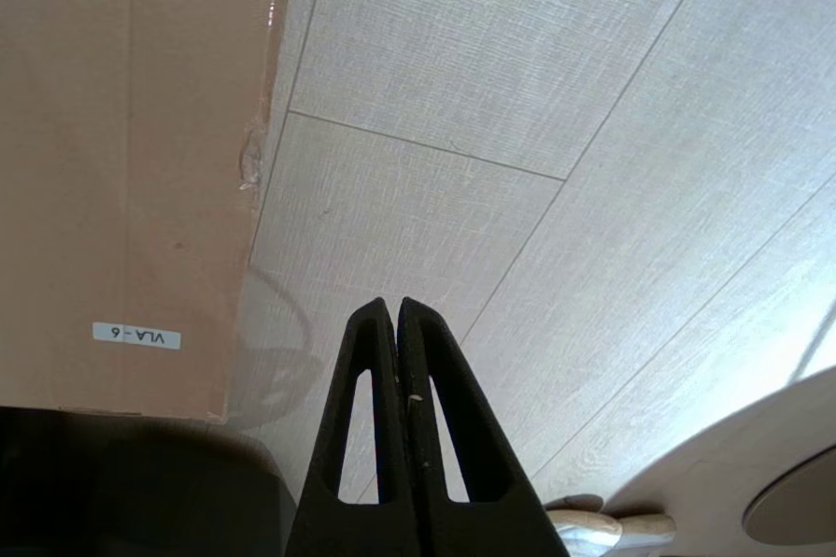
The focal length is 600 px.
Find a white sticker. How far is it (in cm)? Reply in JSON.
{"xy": [152, 337], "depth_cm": 28.6}
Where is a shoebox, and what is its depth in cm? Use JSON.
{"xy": [3, 157], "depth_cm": 22.4}
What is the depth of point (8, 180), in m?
0.230
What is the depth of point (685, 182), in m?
0.436
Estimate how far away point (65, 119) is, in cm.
21.8
